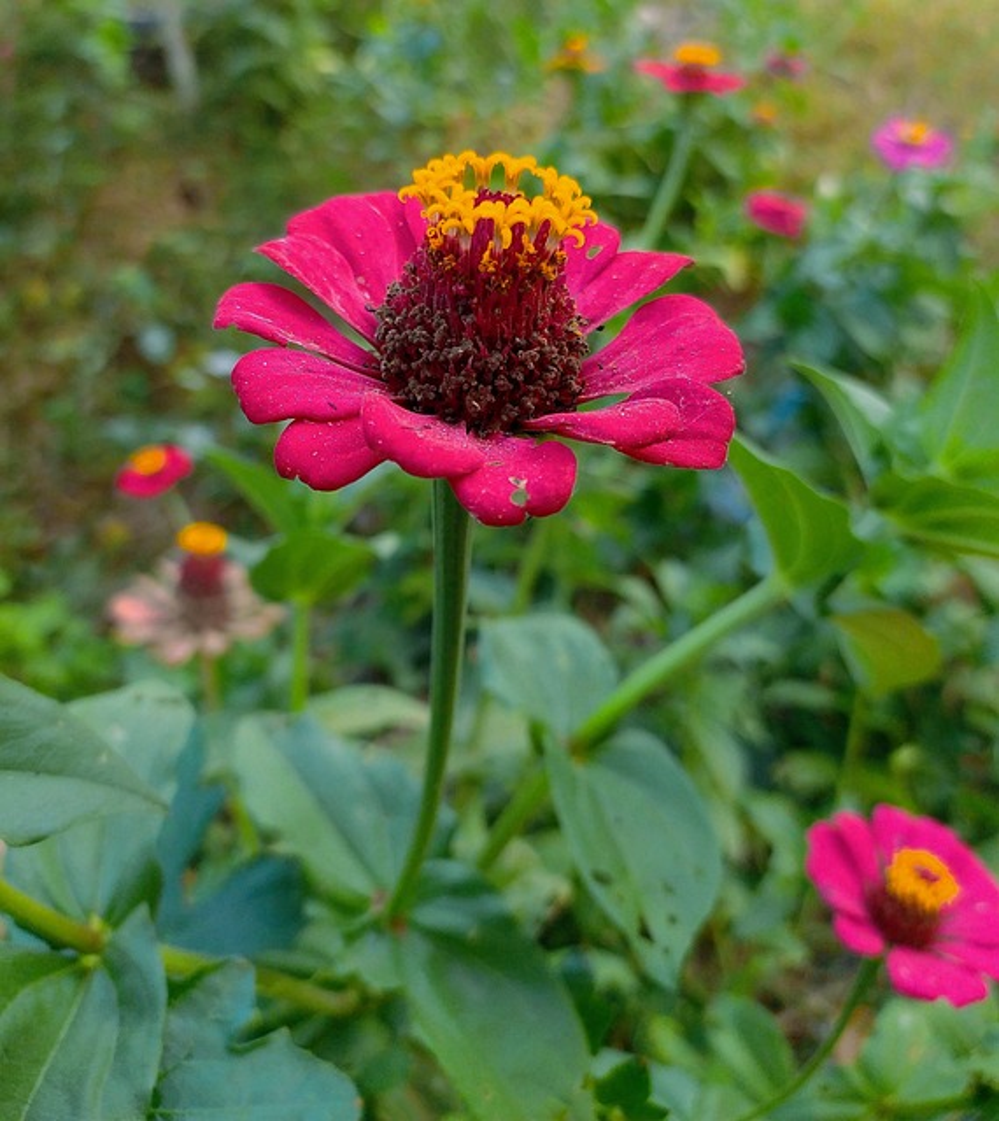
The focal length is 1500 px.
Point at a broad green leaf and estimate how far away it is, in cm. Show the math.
Position in the image: (640, 845)
Endpoints: (603, 748), (675, 983)
Size in the image = √((675 - 603)² + (983 - 748)²) = 246 px
Physical size ≈ 3.0 cm
Depth = focal length · physical size / size in the image = 1500 · 3.0 / 246 = 18.3 cm
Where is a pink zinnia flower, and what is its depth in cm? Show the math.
Position in the image: (479, 342)
Endpoints: (216, 316), (742, 368)
Size in the image = √((742 - 216)² + (368 - 316)²) = 529 px
Physical size ≈ 5.4 cm
Depth = focal length · physical size / size in the image = 1500 · 5.4 / 529 = 15.3 cm
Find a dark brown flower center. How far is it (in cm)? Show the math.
Position in the image: (482, 330)
Endpoints: (481, 191), (491, 433)
Size in the image = √((491 - 481)² + (433 - 191)²) = 242 px
Physical size ≈ 2.5 cm
Depth = focal length · physical size / size in the image = 1500 · 2.5 / 242 = 15.5 cm
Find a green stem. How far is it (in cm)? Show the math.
Position in the image: (439, 676)
Endpoints: (403, 911), (449, 487)
Size in the image = √((449 - 403)² + (911 - 487)²) = 426 px
Physical size ≈ 4.4 cm
Depth = focal length · physical size / size in the image = 1500 · 4.4 / 426 = 15.5 cm
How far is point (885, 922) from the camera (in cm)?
18.9
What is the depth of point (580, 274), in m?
0.168
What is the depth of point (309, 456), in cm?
13.5
